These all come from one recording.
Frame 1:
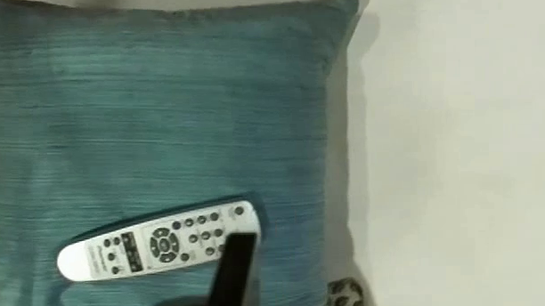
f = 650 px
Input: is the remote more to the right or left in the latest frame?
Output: left
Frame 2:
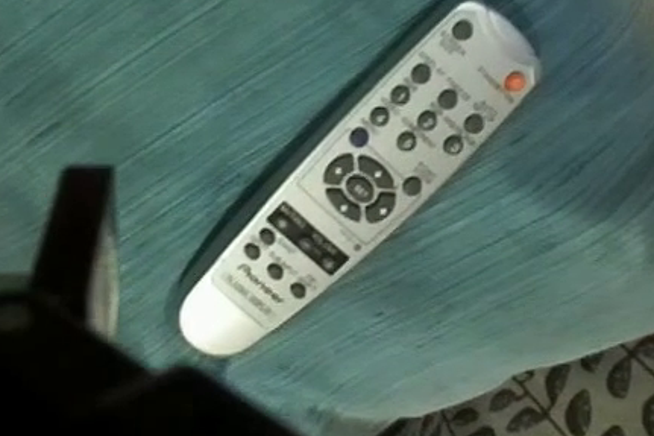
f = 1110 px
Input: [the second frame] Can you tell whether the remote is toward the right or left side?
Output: right
